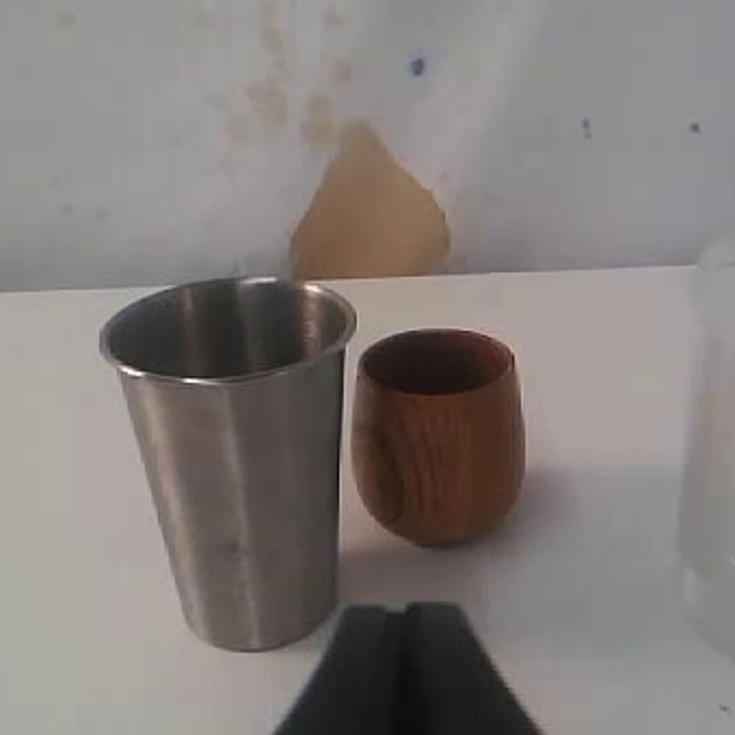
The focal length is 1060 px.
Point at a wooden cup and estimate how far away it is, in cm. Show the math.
Location: (437, 405)
Edge pixels: (437, 329), (437, 545)
Size in pixels = 545 - 329 = 216 px
True size ≈ 9.4 cm
Depth = focal length × true size / size in pixels = 1060 × 9.4 / 216 = 46.1 cm
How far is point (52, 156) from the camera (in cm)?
71.0
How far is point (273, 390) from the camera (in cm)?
33.7
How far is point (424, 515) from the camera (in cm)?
45.1
